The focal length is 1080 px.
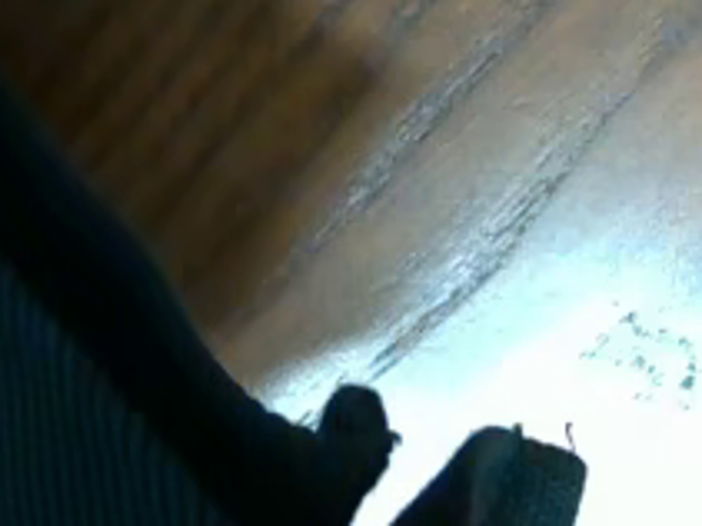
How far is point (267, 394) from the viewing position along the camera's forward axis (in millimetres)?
141

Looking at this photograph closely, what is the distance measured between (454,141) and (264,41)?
0.025 meters

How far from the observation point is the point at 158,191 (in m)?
0.130

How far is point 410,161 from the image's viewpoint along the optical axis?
0.427 feet

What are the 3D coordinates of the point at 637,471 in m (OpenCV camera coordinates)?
(0.038, 0.028, 0.147)

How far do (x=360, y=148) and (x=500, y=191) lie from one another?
18 mm

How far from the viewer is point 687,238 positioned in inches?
5.30

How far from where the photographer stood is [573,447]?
0.145 m

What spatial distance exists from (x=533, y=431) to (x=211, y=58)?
6.4cm

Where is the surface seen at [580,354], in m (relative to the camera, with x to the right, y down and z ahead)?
(0.029, 0.012, 0.140)

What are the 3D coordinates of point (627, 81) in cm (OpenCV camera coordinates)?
(3.1, -2.1, 12.7)

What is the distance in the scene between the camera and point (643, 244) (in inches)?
5.30

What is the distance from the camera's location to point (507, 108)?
128 mm

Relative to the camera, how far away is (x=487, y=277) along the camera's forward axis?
5.35 inches

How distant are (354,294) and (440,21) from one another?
3.5cm

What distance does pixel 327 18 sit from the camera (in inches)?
4.87

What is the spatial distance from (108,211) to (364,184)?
0.100 feet
